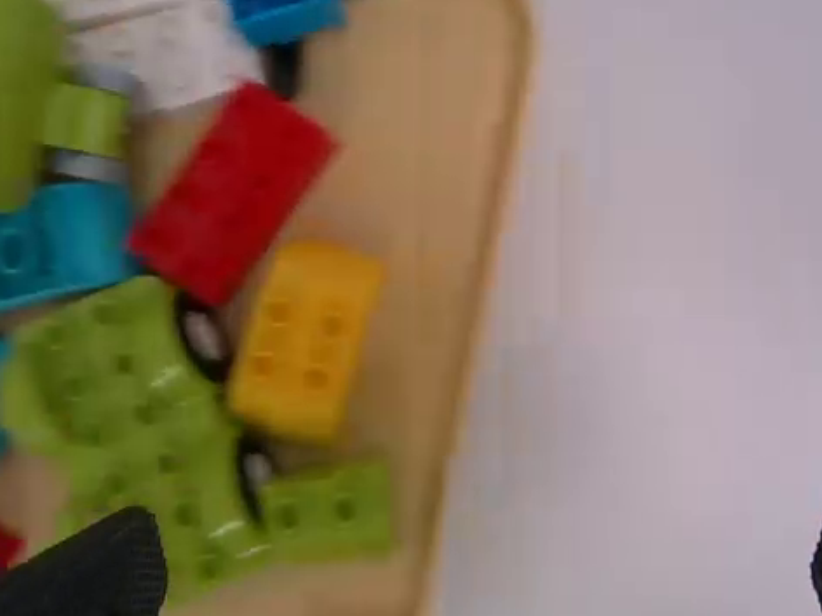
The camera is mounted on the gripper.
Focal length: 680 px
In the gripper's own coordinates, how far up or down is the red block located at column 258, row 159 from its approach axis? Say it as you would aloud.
Up: nineteen millimetres.
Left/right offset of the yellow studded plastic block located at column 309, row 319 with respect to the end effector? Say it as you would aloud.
Left: fifty-four millimetres.
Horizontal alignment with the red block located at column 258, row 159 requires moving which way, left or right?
Left.
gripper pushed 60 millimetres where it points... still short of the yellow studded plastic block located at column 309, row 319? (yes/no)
Yes.
